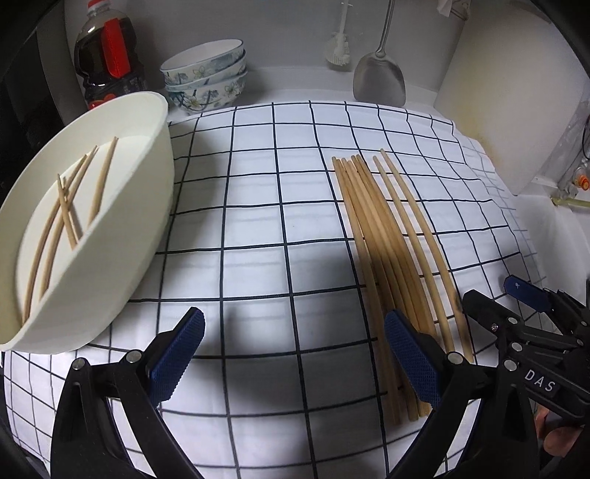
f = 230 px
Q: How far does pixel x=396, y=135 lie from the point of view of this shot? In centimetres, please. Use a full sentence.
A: Relative to the camera, pixel x=396, y=135 sits at a depth of 25.2 cm.
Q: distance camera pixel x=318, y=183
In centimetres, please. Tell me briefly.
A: The distance from the camera to pixel x=318, y=183 is 20.3 cm.
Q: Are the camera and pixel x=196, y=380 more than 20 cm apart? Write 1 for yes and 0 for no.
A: 0
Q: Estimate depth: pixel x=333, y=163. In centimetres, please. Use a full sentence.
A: From the viewpoint of this photo, pixel x=333, y=163 is 21.8 cm away.
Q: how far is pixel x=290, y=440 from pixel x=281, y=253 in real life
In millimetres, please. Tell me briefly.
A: The distance from pixel x=281, y=253 to pixel x=290, y=440 is 130 mm.
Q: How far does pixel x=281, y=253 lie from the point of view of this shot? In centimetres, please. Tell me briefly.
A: The distance between the lens and pixel x=281, y=253 is 16.5 cm.
